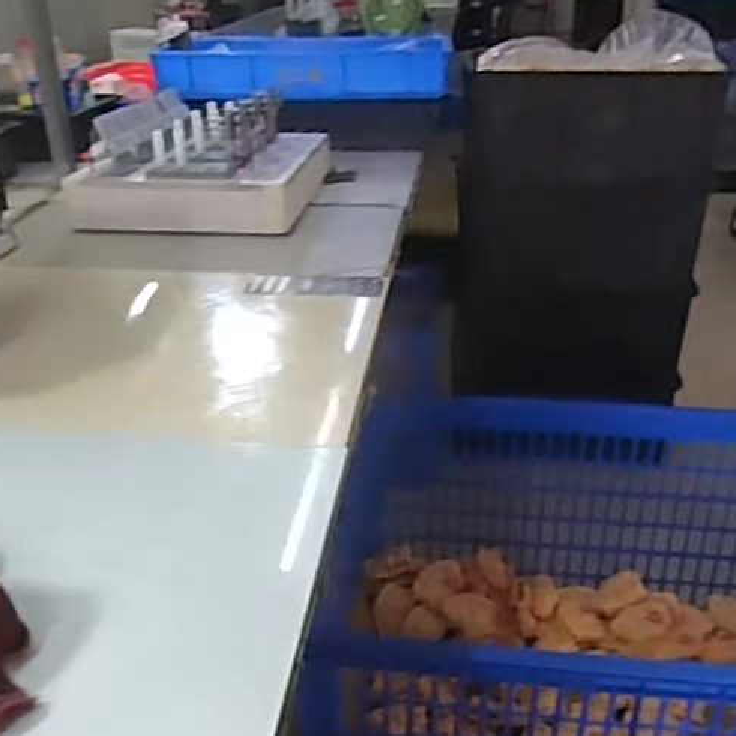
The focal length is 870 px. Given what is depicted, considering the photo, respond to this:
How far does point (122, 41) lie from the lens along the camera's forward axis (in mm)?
2690

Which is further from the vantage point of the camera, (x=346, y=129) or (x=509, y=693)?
(x=346, y=129)

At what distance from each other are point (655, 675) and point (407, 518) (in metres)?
0.631

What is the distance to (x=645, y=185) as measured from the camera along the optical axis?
1739mm

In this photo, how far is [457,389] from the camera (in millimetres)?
2027

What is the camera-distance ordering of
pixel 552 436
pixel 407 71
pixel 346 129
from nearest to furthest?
pixel 552 436
pixel 407 71
pixel 346 129

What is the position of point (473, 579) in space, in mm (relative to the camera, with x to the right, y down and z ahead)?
(183, 365, 1497)

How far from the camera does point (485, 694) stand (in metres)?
1.041

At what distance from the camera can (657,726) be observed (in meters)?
1.002

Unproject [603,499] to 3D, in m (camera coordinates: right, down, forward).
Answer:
(0.411, 0.230, 1.521)

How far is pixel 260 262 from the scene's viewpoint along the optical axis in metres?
1.182

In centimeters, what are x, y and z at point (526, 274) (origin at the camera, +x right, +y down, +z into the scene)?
(32.9, -19.4, 181.2)

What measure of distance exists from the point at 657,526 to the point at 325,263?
786mm

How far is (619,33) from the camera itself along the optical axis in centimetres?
192.3

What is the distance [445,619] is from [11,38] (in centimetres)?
134.9

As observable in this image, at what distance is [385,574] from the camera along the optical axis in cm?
150.9

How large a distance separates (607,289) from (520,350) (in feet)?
0.717

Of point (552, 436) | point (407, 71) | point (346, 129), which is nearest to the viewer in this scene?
point (552, 436)

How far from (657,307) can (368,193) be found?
0.726 metres

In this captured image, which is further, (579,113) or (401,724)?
(579,113)

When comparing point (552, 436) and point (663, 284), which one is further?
point (663, 284)

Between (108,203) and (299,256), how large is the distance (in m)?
0.263

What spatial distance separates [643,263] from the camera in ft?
5.902
